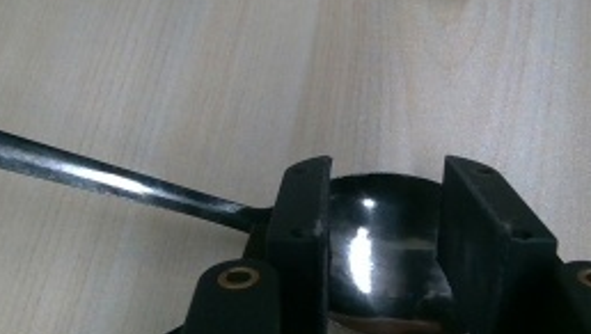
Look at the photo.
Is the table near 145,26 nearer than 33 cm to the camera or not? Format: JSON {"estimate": true}
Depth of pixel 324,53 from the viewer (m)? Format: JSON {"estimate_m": 0.13}
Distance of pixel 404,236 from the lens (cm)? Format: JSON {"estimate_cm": 10}
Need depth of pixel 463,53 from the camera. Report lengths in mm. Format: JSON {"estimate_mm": 129}
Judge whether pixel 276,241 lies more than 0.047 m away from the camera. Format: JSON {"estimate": true}
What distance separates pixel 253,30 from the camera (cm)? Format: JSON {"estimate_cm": 14}
